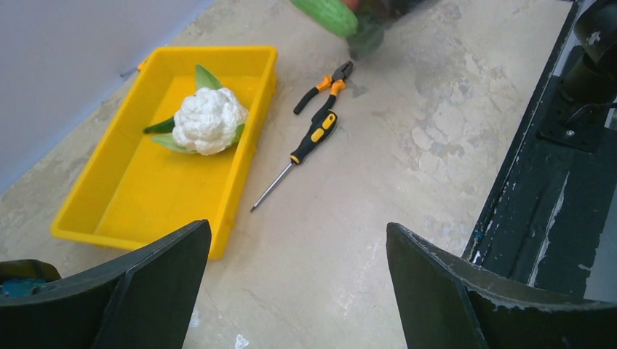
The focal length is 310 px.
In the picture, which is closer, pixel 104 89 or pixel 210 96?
pixel 210 96

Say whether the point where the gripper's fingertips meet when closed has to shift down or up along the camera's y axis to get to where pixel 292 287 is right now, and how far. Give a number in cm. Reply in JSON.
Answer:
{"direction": "down", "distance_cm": 11.8}

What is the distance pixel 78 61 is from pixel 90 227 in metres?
0.339

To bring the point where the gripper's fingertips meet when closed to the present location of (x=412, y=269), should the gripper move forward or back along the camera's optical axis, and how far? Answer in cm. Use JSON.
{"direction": "back", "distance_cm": 4.0}

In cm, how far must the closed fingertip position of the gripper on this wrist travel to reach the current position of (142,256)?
6.9

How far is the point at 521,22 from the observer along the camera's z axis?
560 mm

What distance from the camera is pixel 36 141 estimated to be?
23.02 inches

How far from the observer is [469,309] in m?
0.071

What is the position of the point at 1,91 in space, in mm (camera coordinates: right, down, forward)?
(-518, -141, 518)

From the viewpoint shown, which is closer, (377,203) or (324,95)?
(377,203)

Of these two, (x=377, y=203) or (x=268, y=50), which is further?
(x=268, y=50)

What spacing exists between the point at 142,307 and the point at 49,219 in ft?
1.870

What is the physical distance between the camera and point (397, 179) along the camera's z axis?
0.450m

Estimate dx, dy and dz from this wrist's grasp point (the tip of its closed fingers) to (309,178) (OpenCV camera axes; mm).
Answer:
(3, -21, 323)

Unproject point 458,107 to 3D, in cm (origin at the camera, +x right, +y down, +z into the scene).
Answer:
(23.0, -10.9, 49.4)

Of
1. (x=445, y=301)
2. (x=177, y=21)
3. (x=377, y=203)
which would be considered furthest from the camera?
(x=177, y=21)

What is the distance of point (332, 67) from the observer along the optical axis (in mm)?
576

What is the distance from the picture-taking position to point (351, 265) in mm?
402

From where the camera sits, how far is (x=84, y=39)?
0.583 m

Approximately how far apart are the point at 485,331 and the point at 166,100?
64.2 cm

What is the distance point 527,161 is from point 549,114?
8.7 centimetres

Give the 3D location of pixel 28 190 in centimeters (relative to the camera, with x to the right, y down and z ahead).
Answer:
(-50.0, 2.6, 54.5)

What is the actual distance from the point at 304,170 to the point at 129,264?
1.291ft

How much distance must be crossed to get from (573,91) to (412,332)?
0.502 metres

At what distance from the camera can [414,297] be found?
10.7cm

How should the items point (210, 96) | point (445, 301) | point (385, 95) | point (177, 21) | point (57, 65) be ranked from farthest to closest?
point (177, 21) → point (57, 65) → point (385, 95) → point (210, 96) → point (445, 301)

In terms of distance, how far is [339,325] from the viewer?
371mm
